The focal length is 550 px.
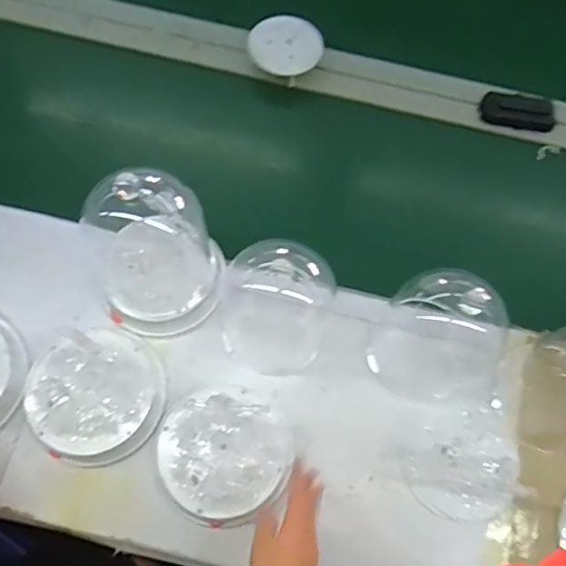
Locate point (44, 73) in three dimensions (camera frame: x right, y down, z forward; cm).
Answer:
(-43.9, -38.6, 102.4)

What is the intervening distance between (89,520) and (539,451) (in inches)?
20.08

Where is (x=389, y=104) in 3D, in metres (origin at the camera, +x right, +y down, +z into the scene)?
(0.165, -0.276, 0.856)

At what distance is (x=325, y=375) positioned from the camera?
66.9 centimetres

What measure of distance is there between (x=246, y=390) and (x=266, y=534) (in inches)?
7.06

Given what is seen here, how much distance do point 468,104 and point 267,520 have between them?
659mm

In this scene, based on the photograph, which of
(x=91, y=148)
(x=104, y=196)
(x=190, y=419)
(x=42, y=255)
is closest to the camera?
(x=104, y=196)

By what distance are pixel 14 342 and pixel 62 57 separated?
1.878 ft

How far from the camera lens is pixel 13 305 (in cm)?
71.5

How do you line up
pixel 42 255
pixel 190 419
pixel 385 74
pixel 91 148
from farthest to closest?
pixel 91 148 → pixel 385 74 → pixel 42 255 → pixel 190 419

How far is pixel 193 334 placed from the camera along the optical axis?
66.6 cm

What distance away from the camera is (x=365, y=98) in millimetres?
849

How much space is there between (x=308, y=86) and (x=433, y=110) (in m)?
0.195

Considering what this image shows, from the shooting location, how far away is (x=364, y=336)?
67.6 cm

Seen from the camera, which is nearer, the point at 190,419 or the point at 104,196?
the point at 104,196

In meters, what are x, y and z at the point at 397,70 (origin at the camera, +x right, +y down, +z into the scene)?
(0.169, -0.314, 0.821)

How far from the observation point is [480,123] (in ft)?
2.762

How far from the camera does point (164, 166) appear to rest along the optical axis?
1.179 metres

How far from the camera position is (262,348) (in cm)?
67.2

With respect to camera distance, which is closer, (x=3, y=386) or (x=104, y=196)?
(x=104, y=196)

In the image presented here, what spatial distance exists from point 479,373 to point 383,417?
12.5 cm

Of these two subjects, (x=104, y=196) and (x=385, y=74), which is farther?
(x=385, y=74)

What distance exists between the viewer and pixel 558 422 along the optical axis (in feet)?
2.092
